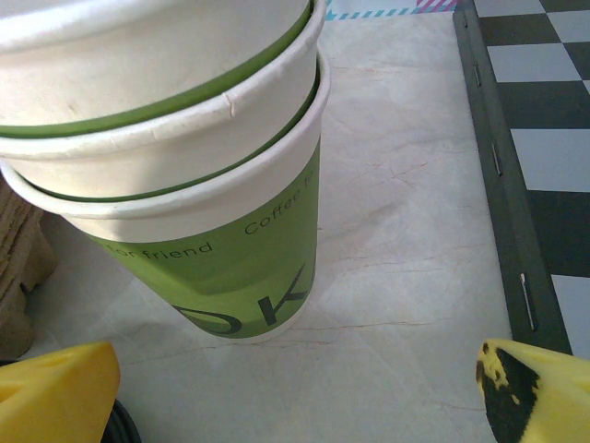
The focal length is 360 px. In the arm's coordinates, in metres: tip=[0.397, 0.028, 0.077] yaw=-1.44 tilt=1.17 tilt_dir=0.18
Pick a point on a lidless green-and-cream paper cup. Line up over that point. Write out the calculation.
Lidless green-and-cream paper cup: pixel (224, 246)
Spot straight below the gripper: (314, 420)
Offset right in the picture ~ -0.015 m
Offset up in the picture ~ 0.021 m
Picture right, in the arm's axes = (cos(yaw), sin(yaw)) = (cos(-1.44), sin(-1.44)) = (0.130, -0.991)
Picture up, in the arm's axes = (-sin(yaw), cos(yaw)) = (0.991, 0.130)
Move = offset right * picture right + offset up * picture up = -0.015 * (0.130, -0.991) + 0.021 * (0.991, 0.130) = (0.019, 0.018) m
New position = tip + move = (0.397, 0.028) + (0.019, 0.018) = (0.416, 0.046) m
Length of the move = sqrt(0.019**2 + 0.018**2) = 0.026 m
Lined up before the move (within 0.02 m)? 0.026 >= 0.02, so no
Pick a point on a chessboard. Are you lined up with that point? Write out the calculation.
Chessboard: pixel (523, 48)
Spot straight below the gripper: (314, 420)
Offset right in the picture ~ 0.135 m
Offset up in the picture ~ 0.182 m
Picture right, in the arm's axes = (cos(yaw), sin(yaw)) = (cos(-1.44), sin(-1.44)) = (0.130, -0.991)
Picture up, in the arm's axes = (-sin(yaw), cos(yaw)) = (0.991, 0.130)
Move = offset right * picture right + offset up * picture up = 0.135 * (0.130, -0.991) + 0.182 * (0.991, 0.130) = (0.198, -0.110) m
New position = tip + move = (0.397, 0.028) + (0.198, -0.110) = (0.595, -0.082) m
Length of the move = sqrt(0.198**2 + (-0.110)**2) = 0.227 m
Lined up (within 0.02 m)? 0.227 >= 0.02, so no
